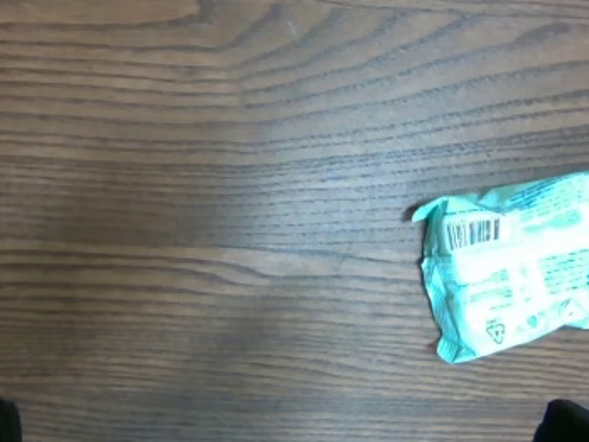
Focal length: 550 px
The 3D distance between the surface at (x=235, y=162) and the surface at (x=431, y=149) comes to 0.097 metres.
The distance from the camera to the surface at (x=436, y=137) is 0.276 metres.
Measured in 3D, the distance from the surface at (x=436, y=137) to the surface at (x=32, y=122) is 0.197 metres.
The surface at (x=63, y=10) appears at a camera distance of 0.260 metres.
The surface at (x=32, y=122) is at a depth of 0.258 metres.
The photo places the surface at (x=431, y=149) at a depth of 0.275 metres.
